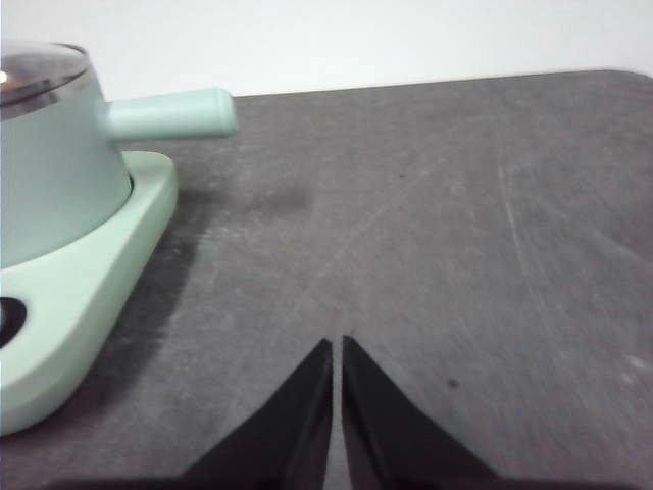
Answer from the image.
pixel x=44, y=381 camera depth: 0.210 metres
distance from camera to pixel x=521, y=408: 0.234 metres
pixel x=552, y=292 depth from viewpoint: 0.302 metres
farther of pixel x=384, y=106 and pixel x=61, y=393: pixel x=384, y=106
sensor-to-pixel x=447, y=419 distance: 0.231 metres
pixel x=384, y=106 ↔ pixel x=521, y=408 distance: 0.462 metres
